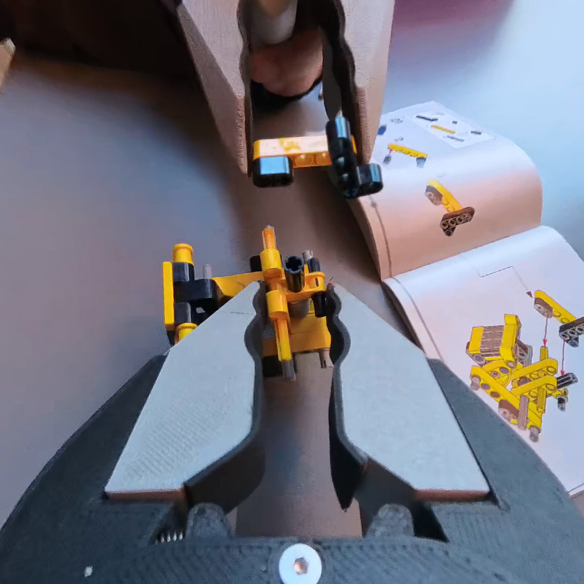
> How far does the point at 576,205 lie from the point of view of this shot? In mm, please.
214 millimetres
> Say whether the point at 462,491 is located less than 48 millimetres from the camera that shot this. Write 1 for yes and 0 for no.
0
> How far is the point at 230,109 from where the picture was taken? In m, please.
0.138 metres
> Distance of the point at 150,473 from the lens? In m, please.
0.064 metres
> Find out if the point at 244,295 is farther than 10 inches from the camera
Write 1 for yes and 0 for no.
0
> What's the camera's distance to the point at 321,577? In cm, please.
4.6 centimetres
